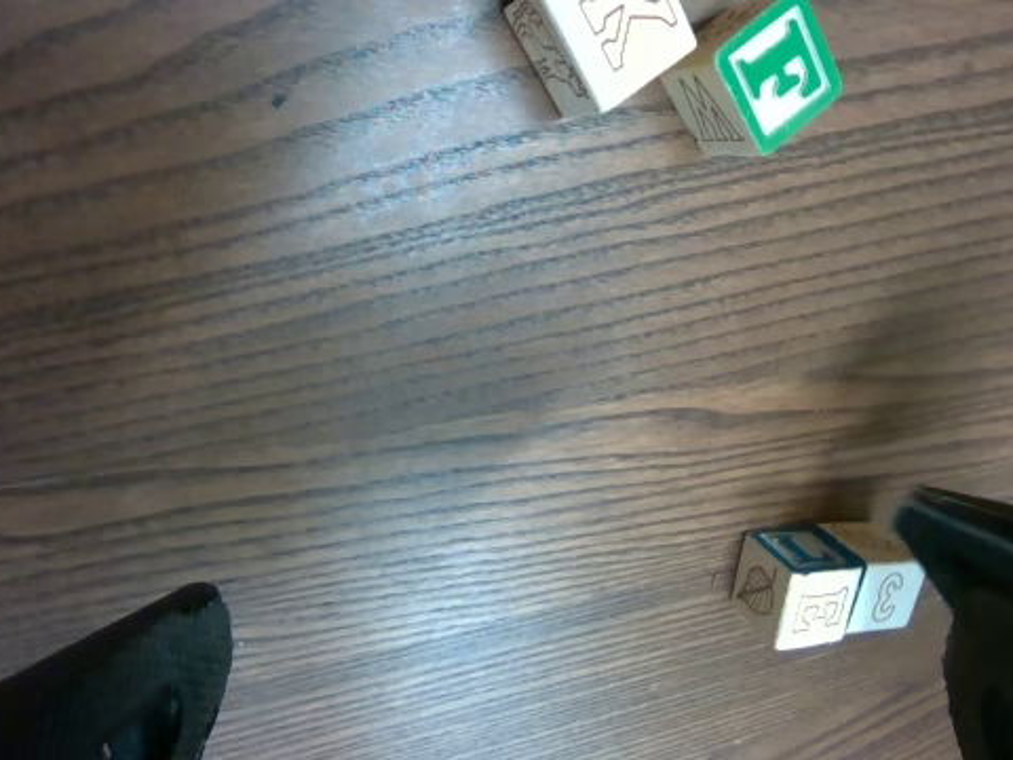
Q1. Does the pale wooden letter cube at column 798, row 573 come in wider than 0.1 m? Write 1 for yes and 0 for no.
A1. 0

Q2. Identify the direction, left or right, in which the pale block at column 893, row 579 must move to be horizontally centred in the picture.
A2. left

